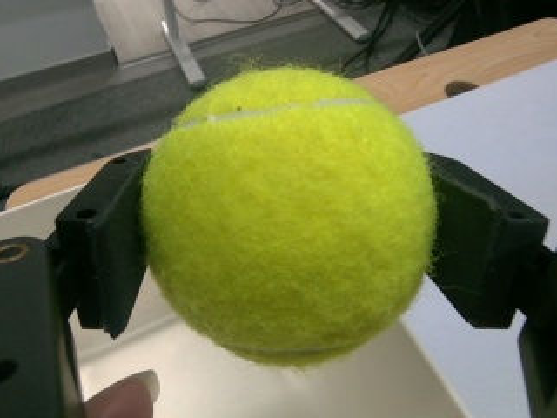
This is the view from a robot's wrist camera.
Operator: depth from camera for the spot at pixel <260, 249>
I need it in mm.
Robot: 72
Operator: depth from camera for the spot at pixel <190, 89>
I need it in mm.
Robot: 1538
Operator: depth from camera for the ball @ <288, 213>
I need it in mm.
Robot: 72
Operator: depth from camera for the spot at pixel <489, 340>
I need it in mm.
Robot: 287
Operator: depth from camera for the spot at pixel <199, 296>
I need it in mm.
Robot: 79
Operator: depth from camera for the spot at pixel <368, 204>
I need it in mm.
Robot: 74
